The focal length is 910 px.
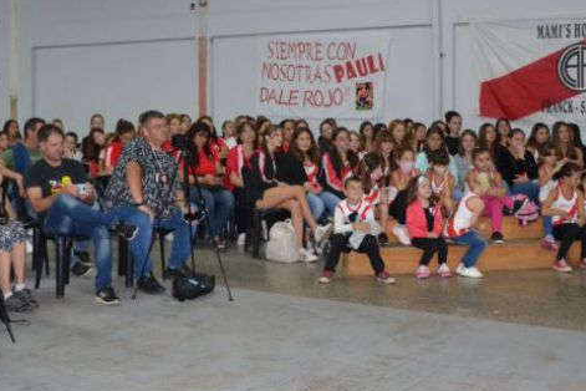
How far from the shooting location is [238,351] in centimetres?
490

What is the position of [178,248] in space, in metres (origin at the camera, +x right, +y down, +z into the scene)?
(-0.85, 0.39, 6.74)

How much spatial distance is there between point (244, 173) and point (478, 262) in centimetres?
235

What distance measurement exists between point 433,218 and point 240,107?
235 inches

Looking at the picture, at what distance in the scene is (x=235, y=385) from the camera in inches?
169

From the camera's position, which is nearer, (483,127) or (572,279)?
(572,279)

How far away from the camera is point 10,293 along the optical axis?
587 centimetres

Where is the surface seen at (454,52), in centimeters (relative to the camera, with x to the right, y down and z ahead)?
(196, -173, 1100)

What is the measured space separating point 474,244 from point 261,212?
78.4 inches

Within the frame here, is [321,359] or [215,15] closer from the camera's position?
[321,359]

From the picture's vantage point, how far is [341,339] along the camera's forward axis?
5.15 metres

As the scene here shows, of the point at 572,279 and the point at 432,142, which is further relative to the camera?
the point at 432,142

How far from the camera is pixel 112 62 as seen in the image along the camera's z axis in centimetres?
1405

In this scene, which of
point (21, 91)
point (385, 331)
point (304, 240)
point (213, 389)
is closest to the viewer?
point (213, 389)

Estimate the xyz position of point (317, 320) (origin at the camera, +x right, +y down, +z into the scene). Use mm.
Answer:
(150, 764, 5606)

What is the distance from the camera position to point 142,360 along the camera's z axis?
15.5ft

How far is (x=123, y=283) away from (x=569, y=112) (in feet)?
19.1

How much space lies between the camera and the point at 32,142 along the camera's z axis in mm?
8624

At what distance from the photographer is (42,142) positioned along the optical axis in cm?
653

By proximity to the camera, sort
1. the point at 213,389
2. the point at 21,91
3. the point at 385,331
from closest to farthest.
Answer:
the point at 213,389
the point at 385,331
the point at 21,91

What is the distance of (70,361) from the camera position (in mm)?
4683

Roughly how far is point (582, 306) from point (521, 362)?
1.56 meters

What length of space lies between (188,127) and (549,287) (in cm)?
469
